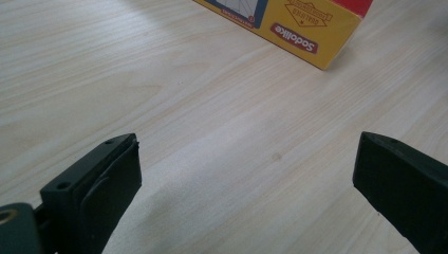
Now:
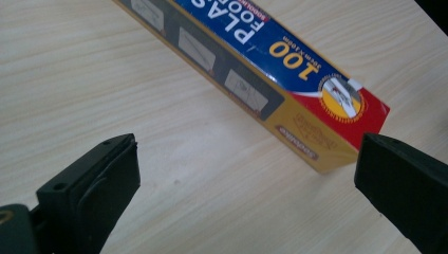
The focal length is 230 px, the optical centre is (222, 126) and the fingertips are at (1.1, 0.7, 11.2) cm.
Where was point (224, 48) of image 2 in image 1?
out of view
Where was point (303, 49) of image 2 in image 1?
out of view
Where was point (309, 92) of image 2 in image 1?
out of view
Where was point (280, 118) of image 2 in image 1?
[273, 12]
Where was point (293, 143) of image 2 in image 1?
[290, 41]
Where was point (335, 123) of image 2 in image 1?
out of view
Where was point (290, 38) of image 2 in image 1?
out of view
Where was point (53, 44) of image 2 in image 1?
out of view
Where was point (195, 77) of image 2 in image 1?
[188, 3]
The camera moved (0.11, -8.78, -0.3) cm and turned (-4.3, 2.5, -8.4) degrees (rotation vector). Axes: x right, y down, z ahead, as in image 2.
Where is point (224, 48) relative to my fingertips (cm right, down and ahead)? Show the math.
Match in image 1: out of view, so can't triangulate
Depth by eye ≈ 15.9 cm
Right of the camera = (x - centre x) · depth / focal length = (224 - 222) · 15.9 / 230 = 0.1 cm
Down from the camera = (y - centre y) · depth / focal length = (48 - 126) · 15.9 / 230 = -5.4 cm
Offset = (right, down, depth) - fingertips = (0.1, -5.4, 15.9) - (1.1, 0.7, 11.2) = (-1.0, -6.1, 4.7) cm
Would the fingertips close on that exact spot? no
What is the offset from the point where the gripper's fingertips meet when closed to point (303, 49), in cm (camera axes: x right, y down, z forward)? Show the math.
Match in image 1: out of view, so can't triangulate
Depth by eye ≈ 16.4 cm
Right of the camera = (x - centre x) · depth / focal length = (303 - 222) · 16.4 / 230 = 5.8 cm
Down from the camera = (y - centre y) · depth / focal length = (49 - 126) · 16.4 / 230 = -5.5 cm
Offset = (right, down, depth) - fingertips = (5.8, -5.5, 16.4) - (1.1, 0.7, 11.2) = (4.7, -6.2, 5.2) cm
Would the fingertips close on that exact spot? no
